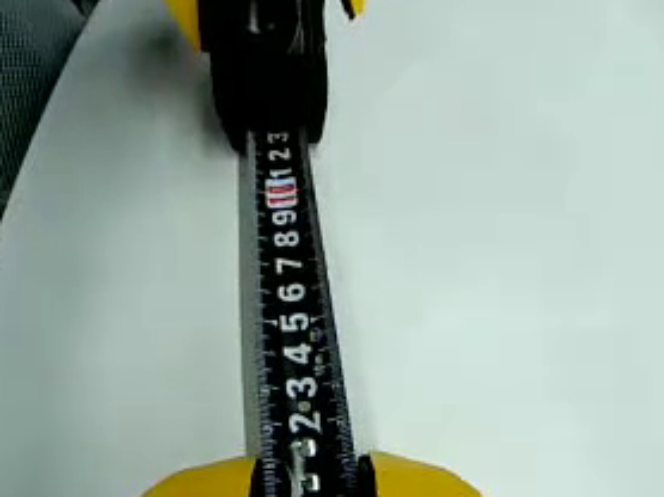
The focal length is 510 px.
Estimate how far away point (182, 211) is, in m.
0.182
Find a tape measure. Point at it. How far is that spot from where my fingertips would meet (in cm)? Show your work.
Where the fingertips would meet: at (327, 438), depth ≈ 12.5 cm
Tape measure: at (299, 383), depth ≈ 13.1 cm
Ahead = object depth - fingertip depth = 13.1 - 12.5 = 0.6 cm
Right of the fingertips ≈ -0.7 cm
Down from the fingertips ≈ -1.4 cm
Total distance = √(ahead² + right² + down²) = √(0.6² + (-0.7)² + (-1.4)²) = 1.7 cm
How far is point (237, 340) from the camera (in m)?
0.149
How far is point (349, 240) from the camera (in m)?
0.170
